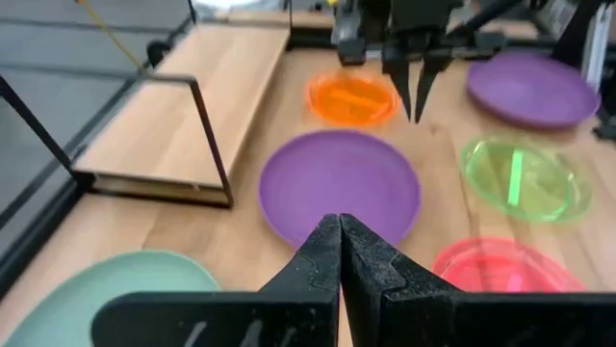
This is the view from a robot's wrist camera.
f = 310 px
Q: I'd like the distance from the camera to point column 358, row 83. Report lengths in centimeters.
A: Estimated at 55.8 centimeters.
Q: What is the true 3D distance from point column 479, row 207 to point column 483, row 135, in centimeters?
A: Roughly 14.0 centimeters.
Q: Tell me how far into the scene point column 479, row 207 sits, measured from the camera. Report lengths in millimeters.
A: Close to 383 millimeters.
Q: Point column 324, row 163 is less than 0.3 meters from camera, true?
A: no
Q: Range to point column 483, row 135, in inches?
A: Approximately 18.4 inches.
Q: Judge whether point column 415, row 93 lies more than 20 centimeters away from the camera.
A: yes
